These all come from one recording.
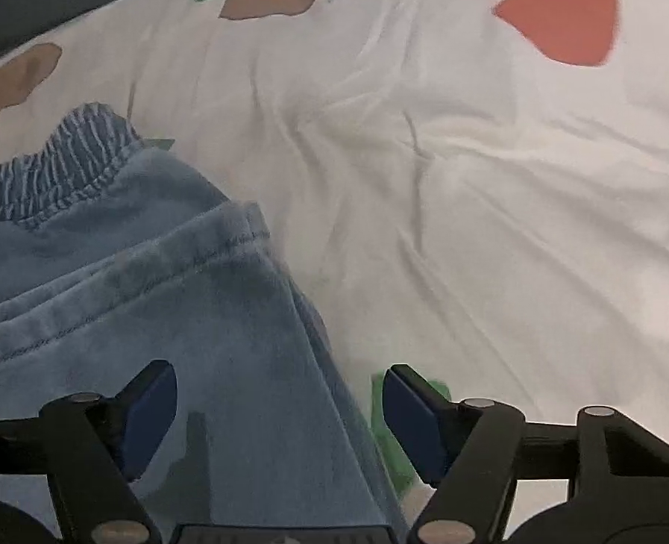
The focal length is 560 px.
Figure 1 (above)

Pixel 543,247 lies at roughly 9.6 inches from the camera.
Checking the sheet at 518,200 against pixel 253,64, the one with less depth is the sheet at 518,200.
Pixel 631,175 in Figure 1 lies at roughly 9.6 inches from the camera.
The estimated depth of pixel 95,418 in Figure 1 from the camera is 3.5 inches.
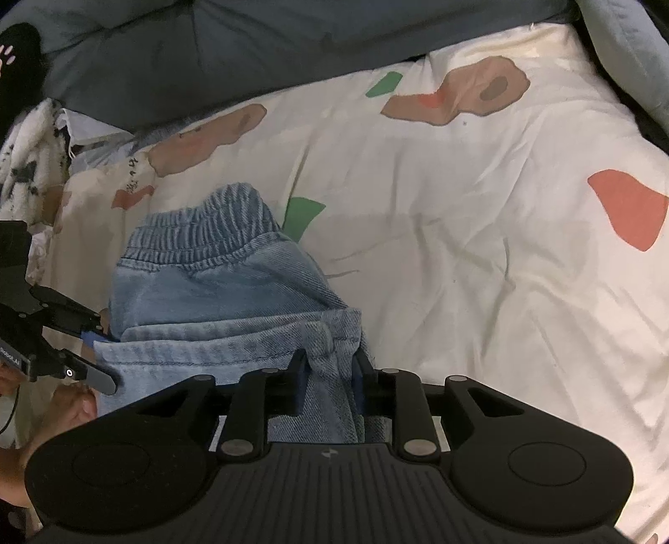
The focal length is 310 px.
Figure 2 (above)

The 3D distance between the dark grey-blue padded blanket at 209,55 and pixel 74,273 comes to 14.1 inches.
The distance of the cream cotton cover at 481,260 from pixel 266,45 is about 14.0 inches.
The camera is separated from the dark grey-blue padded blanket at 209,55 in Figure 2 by 12.2 inches.
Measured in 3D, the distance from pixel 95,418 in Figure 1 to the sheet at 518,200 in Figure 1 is 8.6 inches.
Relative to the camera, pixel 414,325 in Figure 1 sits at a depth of 9.5 inches.
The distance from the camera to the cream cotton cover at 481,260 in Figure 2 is 7.3 inches.
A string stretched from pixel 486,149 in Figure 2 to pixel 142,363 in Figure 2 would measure 11.3 inches.
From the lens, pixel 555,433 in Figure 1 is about 3.3 inches away.
